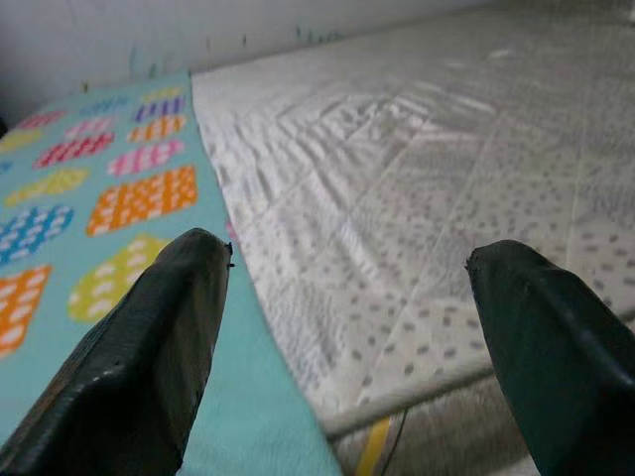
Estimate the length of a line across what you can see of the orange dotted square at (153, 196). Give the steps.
True size ≈ 13.9 cm
Edges: (92, 215), (195, 184)
Size in pixels = sqrt((195 - 92)^2 + (215 - 184)^2) = 108 px
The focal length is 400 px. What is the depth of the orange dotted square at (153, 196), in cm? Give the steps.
Distance from the camera = focal length * true size / size in pixels = 400 * 13.9 / 108 = 51.5 cm
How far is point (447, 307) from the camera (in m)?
0.293
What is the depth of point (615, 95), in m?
0.573
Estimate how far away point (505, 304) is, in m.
0.086
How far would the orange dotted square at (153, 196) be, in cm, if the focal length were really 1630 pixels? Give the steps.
Distance from the camera = focal length * true size / size in pixels = 1630 * 13.9 / 108 = 209.8 cm
